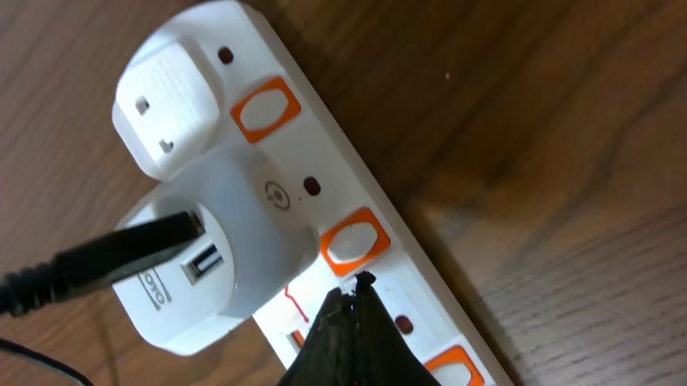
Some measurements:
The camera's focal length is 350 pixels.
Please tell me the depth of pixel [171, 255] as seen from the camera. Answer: 0.091 m.
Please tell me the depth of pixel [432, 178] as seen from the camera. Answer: 0.128 m.
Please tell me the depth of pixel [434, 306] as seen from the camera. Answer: 0.116 m.
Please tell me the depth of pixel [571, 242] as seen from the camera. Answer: 0.115 m.
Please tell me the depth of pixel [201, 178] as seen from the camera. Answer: 0.096 m.
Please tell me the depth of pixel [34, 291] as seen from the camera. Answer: 0.065 m.
